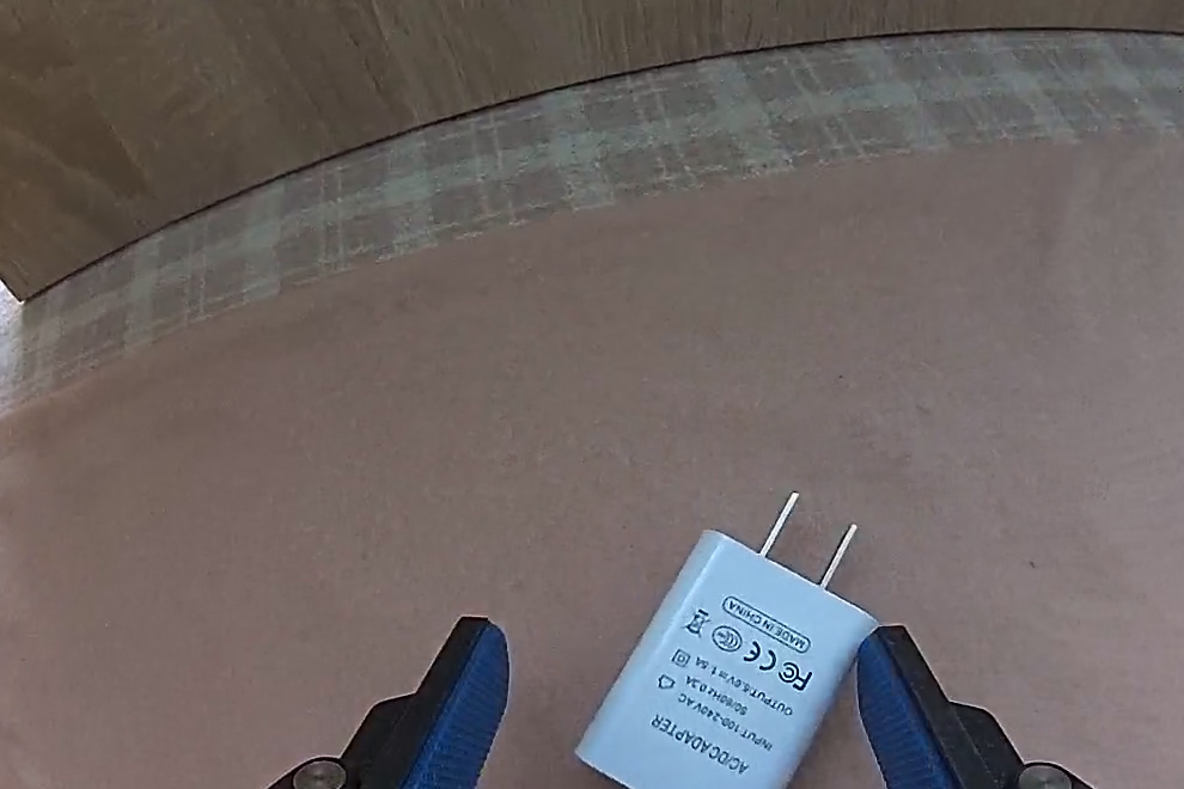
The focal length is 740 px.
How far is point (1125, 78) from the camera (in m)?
0.194
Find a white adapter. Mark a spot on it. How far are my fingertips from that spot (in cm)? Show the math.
Where the fingertips would meet: pixel (670, 619), depth: about 13.1 cm
White adapter: pixel (722, 696), depth: about 11.4 cm
Ahead = object depth - fingertip depth = 11.4 - 13.1 = -1.7 cm
Right of the fingertips: about 0.8 cm
Down from the fingertips: about 0.9 cm
Distance = sqrt(ahead^2 + right^2 + down^2) = sqrt((-1.7)^2 + 0.8^2 + 0.9^2) = 2.1 cm
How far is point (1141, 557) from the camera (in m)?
0.138
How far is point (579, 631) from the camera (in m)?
0.141
